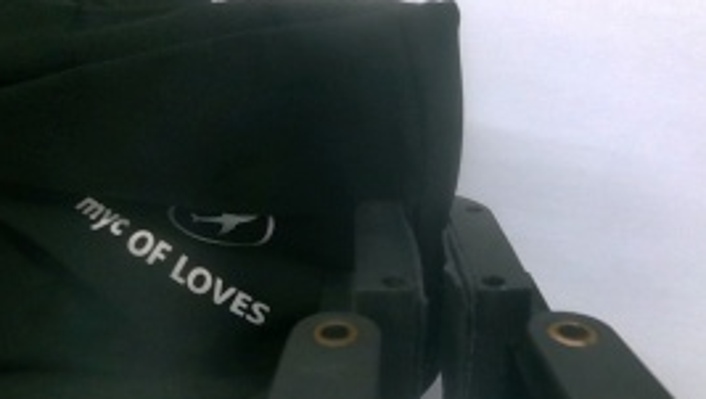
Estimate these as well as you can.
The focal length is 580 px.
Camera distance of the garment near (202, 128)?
Approximately 5.7 inches
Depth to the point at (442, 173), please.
Approximately 4.7 inches
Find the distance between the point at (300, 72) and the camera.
Approximately 5.4 inches
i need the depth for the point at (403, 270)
Approximately 3.2 inches
